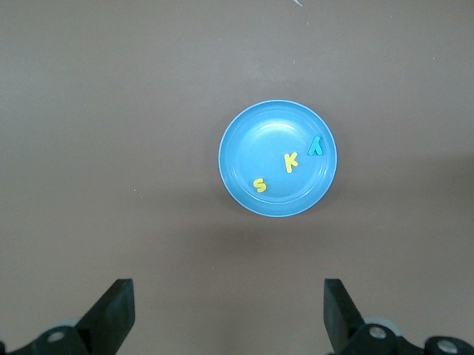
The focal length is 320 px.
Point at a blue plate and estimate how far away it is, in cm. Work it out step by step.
Location: (278, 147)
Endpoints: (219, 158), (336, 158)
Apparent span = 336 - 219 = 117 px
True span ≈ 19.6 cm
Distance from the camera = focal length · true span / apparent span = 320 · 19.6 / 117 = 53.6 cm
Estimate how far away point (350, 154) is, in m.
0.557
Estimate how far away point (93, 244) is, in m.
0.595
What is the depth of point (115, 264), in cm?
59.8
